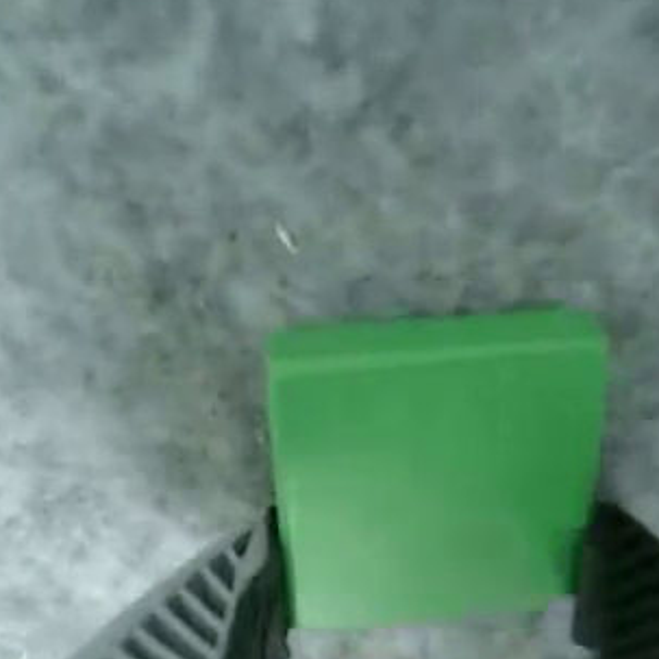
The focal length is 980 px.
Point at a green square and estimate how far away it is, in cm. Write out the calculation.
Pixel: (436, 470)
Edges: (273, 480), (599, 459)
Apparent size = sqrt((599 - 273)**2 + (480 - 459)**2) = 327 px
Actual size ~ 3.5 cm
Distance = focal length * actual size / apparent size = 980 * 3.5 / 327 = 10.5 cm
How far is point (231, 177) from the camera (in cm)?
9.4
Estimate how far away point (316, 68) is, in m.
0.09
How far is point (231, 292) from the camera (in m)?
0.10
